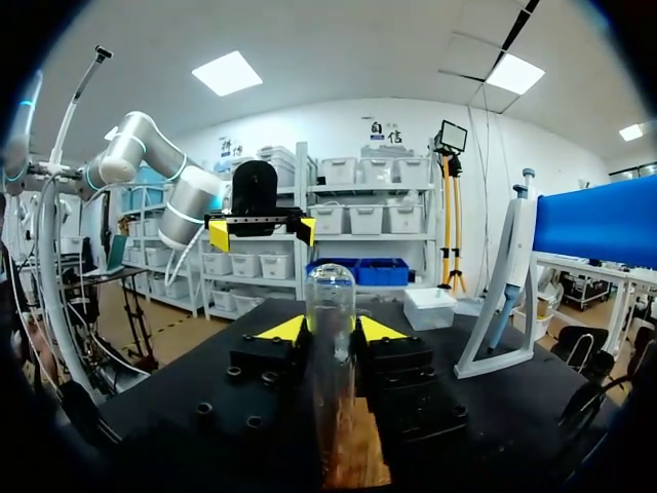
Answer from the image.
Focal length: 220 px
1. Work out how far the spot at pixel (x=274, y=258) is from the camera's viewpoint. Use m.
1.914 m
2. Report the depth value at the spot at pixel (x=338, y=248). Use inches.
92.5 in
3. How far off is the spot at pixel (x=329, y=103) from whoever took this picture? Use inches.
90.8 in
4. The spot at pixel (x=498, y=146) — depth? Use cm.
199.8 cm
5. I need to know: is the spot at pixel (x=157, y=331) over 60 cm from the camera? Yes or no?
yes
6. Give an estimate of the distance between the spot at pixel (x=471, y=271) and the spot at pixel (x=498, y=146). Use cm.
166.9 cm
